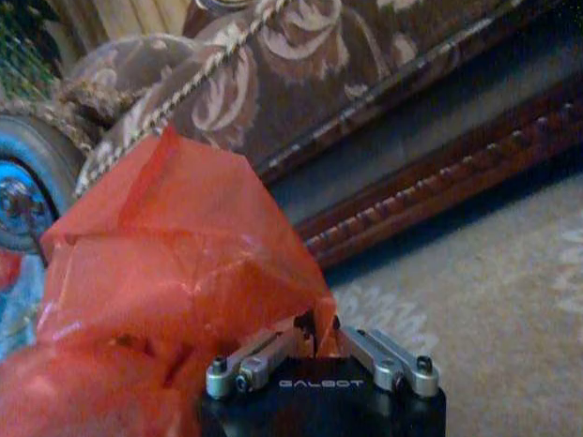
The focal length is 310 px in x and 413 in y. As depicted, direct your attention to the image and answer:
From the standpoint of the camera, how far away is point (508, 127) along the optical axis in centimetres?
52.0

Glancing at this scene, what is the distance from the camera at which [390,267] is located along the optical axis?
2.155 feet

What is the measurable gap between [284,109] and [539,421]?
1.437 feet

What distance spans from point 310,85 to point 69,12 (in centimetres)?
239.7

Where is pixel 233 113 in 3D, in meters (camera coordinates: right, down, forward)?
(-0.097, -0.132, 0.516)

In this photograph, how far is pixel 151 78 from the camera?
70.2cm

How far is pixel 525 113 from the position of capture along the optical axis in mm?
512

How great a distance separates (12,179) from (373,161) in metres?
0.80

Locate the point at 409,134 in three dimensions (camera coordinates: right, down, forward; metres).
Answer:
(0.218, -0.115, 0.556)

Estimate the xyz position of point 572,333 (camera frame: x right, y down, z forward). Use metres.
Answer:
(0.343, 0.105, 0.364)

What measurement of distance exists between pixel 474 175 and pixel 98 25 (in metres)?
2.46

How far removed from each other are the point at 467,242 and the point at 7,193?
3.312 ft

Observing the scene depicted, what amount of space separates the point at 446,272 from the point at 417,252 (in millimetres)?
93

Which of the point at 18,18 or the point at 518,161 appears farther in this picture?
the point at 18,18

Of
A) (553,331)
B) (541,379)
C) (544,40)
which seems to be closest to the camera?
(541,379)

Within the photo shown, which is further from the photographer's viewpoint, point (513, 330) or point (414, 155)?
point (414, 155)

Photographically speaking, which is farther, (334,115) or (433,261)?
(433,261)

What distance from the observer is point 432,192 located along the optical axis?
0.56 m

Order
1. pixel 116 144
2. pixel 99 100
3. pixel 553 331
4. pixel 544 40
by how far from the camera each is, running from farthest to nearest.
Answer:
pixel 99 100, pixel 116 144, pixel 544 40, pixel 553 331

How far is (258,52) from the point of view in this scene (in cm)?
49.4

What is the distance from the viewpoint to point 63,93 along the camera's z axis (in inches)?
28.51

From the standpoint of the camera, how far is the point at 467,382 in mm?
387

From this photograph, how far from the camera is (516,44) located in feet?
1.63
